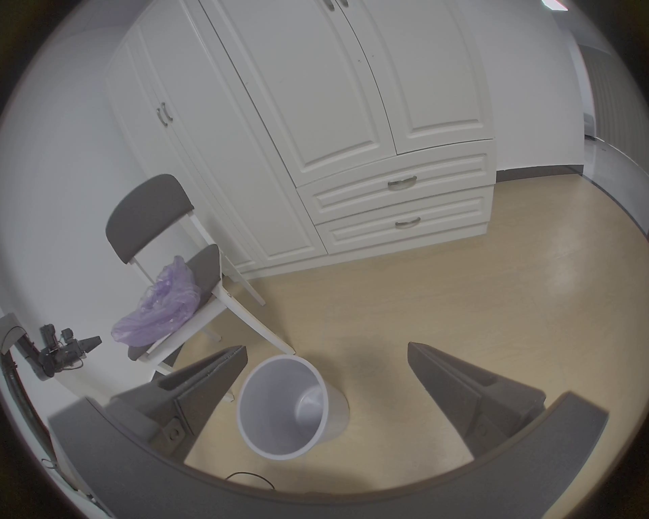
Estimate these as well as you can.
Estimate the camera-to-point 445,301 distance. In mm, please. About 545 mm
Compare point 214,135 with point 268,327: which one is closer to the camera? Point 214,135
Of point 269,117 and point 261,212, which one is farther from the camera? Point 261,212
